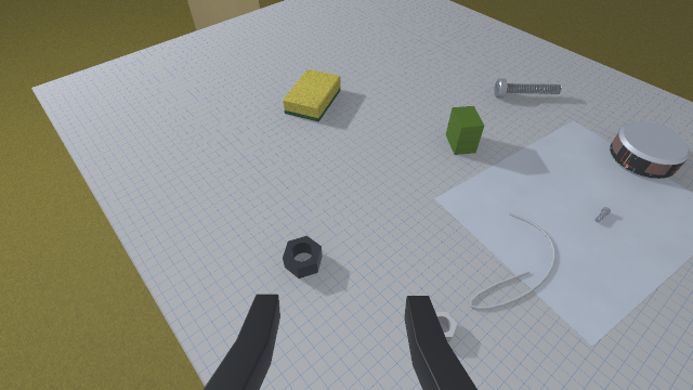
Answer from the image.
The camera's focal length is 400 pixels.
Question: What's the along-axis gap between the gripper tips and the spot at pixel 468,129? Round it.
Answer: 16 inches

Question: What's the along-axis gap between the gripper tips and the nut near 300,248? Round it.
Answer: 11 inches

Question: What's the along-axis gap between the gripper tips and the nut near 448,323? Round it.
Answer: 7 inches

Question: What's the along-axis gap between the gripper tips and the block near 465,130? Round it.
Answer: 16 inches

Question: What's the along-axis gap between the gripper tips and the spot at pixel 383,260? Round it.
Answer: 10 inches

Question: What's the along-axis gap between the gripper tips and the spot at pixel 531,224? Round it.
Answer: 12 inches

